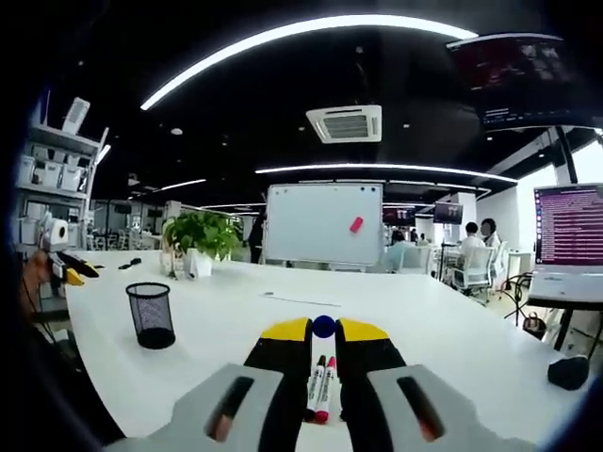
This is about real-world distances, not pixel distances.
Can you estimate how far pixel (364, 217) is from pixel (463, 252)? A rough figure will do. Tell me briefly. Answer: That's roughly 1.9 meters.
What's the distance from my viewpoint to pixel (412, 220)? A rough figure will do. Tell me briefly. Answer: 3.2 meters from the camera.
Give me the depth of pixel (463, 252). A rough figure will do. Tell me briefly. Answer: Pixel (463, 252) sits about 2.2 meters away.
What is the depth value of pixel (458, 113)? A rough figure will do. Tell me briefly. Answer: 1.9 meters or so.
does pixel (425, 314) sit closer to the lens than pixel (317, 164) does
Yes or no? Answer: yes
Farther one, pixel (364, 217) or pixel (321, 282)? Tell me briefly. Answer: That would be pixel (364, 217).
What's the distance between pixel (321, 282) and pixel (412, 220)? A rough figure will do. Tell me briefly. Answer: Around 2.9 meters.
